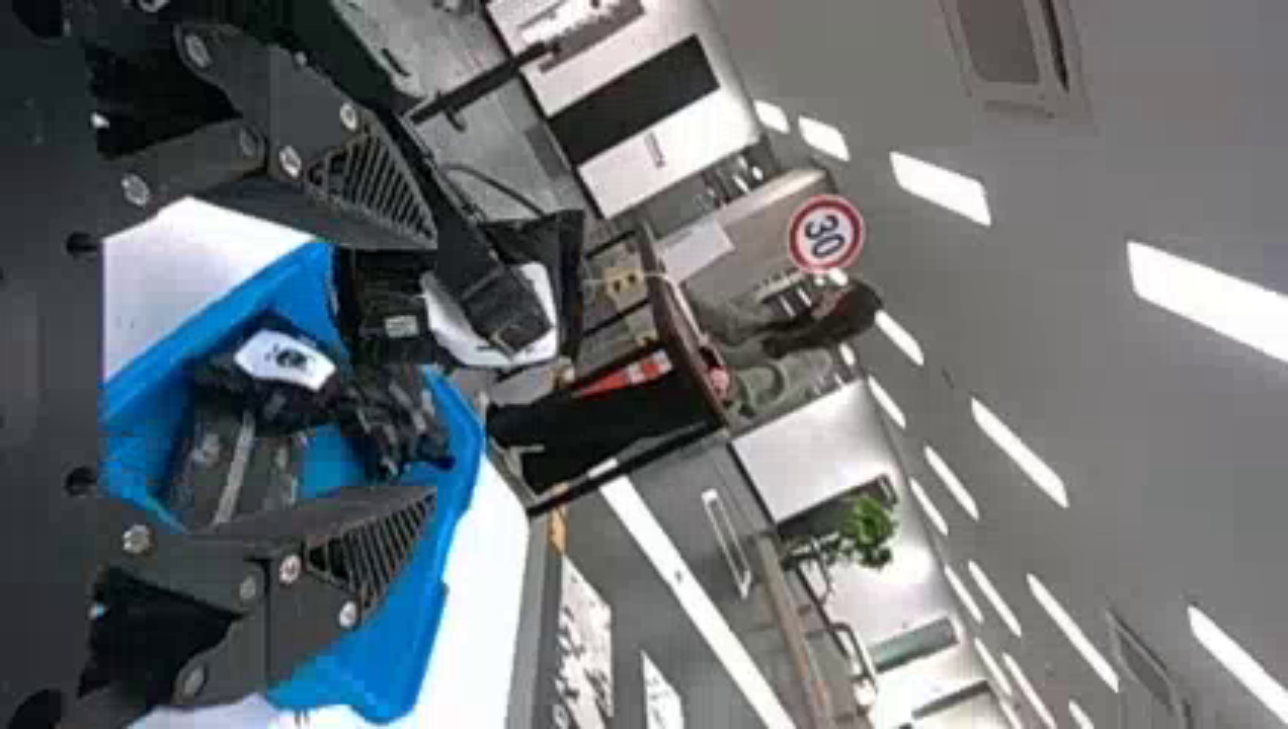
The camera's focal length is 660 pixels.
The round red-rimmed sign is approximately 0.43 m in width.
